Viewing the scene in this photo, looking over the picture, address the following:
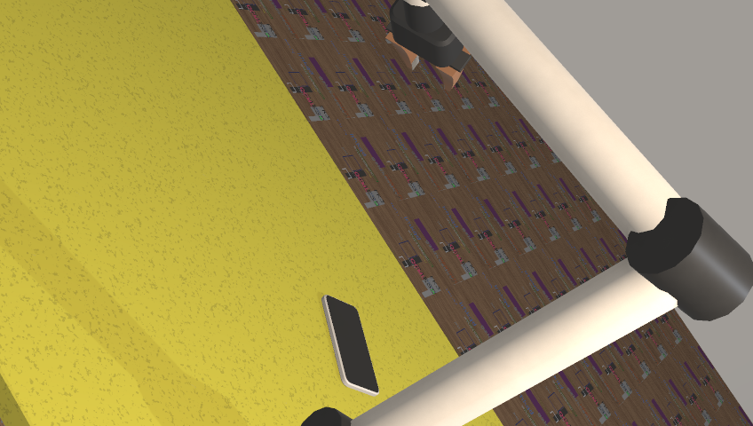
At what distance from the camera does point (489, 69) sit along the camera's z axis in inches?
44.24

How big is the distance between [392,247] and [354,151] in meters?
0.394

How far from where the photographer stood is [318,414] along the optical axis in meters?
1.199

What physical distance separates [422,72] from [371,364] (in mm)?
3463

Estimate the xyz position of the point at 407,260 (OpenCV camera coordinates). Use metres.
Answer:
(0.099, 0.153, 3.756)

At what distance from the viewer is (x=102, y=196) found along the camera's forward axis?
131.1 centimetres

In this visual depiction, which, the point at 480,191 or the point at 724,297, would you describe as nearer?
the point at 724,297

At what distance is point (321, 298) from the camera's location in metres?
1.545

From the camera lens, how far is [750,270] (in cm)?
100.1

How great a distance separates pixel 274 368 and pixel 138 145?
32.0cm

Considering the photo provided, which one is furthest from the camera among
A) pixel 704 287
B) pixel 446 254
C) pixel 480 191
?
pixel 480 191

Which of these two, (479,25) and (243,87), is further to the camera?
(243,87)

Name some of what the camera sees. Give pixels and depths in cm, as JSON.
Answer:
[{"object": "phone", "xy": [350, 346], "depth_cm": 151.8}]

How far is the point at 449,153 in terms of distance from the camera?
15.083 feet

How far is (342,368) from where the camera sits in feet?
4.840

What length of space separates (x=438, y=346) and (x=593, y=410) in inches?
104.03

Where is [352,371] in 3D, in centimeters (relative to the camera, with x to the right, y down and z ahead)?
(-3.0, 20.2, 148.8)

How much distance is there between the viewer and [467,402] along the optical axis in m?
1.095
